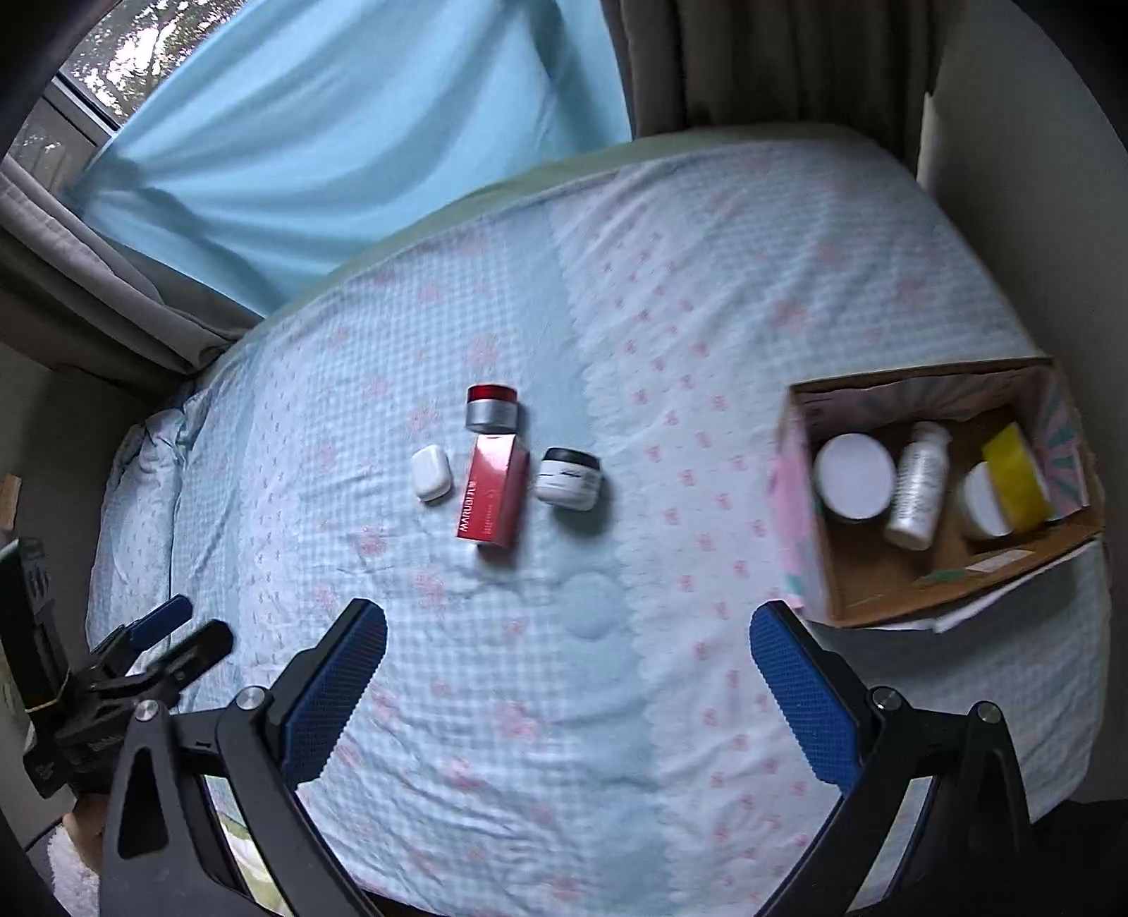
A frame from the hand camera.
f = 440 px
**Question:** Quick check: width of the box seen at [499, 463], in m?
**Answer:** 0.055 metres

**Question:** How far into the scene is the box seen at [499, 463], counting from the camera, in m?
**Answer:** 0.405 metres

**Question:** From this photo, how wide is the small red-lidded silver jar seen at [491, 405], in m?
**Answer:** 0.052 metres

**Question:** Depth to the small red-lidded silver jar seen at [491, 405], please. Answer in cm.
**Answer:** 41.9 centimetres

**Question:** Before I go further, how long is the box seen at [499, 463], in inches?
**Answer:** 4.1 inches

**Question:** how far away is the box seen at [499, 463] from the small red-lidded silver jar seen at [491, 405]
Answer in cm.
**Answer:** 6.0 centimetres

